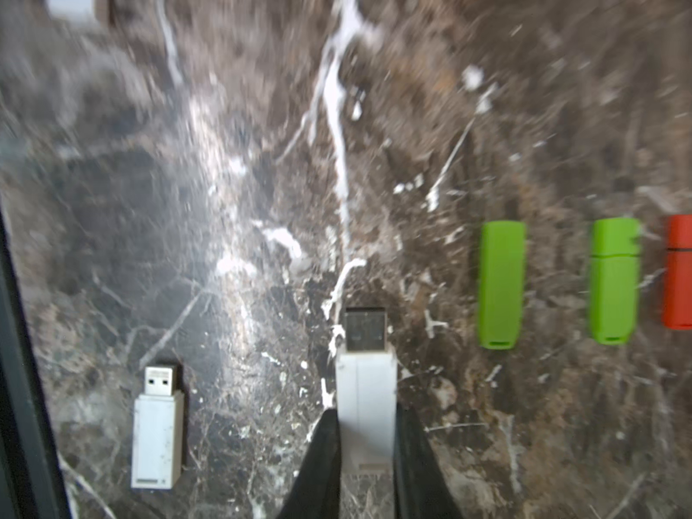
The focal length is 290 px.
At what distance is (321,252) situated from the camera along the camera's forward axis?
14.1 centimetres

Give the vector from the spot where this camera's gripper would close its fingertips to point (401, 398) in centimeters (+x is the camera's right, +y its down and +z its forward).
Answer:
(2.0, 1.6, 5.2)

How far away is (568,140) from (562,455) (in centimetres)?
15.6

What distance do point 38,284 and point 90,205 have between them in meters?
0.041

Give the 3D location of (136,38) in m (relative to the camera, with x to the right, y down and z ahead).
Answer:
(-0.091, -0.090, 0.135)

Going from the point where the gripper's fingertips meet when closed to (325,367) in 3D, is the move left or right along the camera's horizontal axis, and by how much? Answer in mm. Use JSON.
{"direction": "left", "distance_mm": 18}

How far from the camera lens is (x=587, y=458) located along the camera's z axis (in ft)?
0.490

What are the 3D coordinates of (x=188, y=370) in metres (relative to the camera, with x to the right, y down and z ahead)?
(-0.075, 0.050, 0.147)

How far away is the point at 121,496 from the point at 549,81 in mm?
282

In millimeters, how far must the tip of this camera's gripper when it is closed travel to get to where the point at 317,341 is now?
56

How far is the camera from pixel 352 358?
0.083 metres

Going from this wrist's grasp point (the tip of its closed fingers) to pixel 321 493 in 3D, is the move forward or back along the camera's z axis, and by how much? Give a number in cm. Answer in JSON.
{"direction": "back", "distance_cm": 3.2}

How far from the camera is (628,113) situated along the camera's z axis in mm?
134

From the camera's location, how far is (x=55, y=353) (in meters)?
0.147

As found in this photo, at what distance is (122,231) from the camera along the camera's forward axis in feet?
0.465

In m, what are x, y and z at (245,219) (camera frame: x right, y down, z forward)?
(-0.046, -0.018, 0.141)

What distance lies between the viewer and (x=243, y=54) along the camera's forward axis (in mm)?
135

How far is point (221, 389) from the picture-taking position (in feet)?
0.483

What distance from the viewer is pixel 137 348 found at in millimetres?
146

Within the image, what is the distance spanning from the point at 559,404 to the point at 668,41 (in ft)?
0.595

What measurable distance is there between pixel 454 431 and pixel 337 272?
0.099 metres

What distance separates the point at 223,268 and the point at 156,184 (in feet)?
0.150
